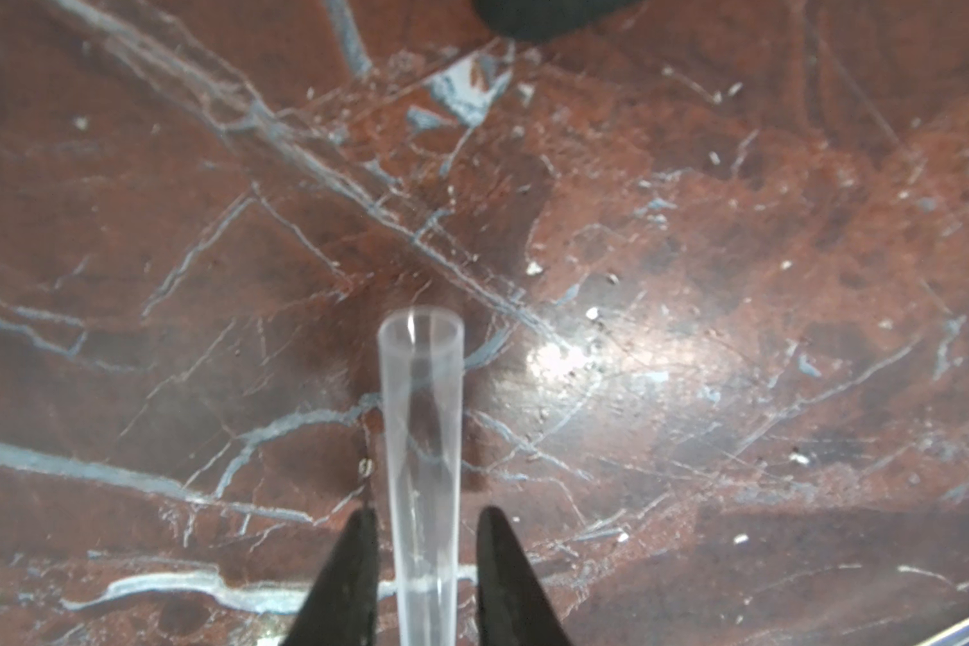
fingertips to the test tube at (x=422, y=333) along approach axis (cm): 1.2
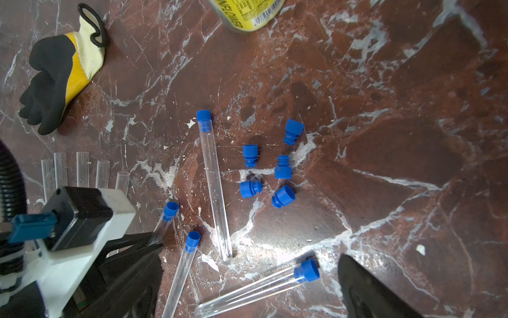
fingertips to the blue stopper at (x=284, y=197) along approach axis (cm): 6.9
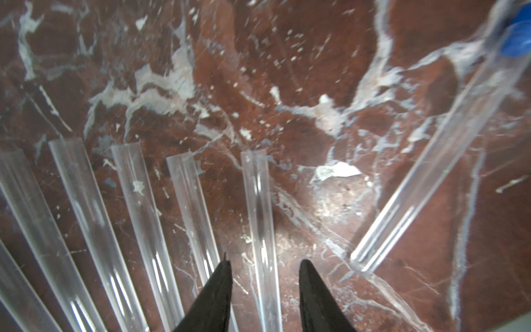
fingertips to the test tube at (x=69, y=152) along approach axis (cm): 5.4
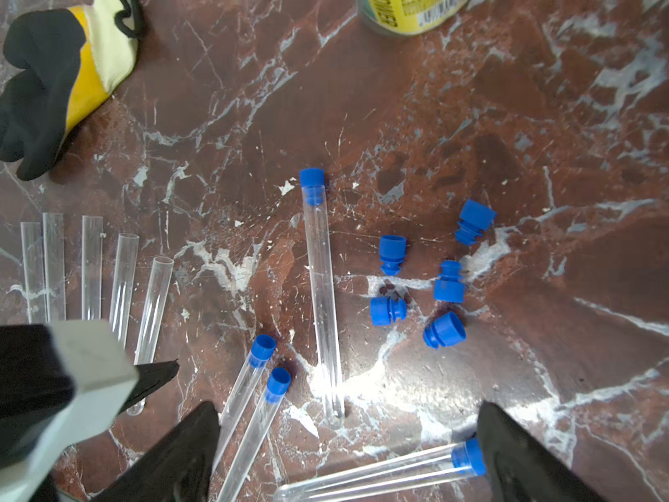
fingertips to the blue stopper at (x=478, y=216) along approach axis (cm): 7.3
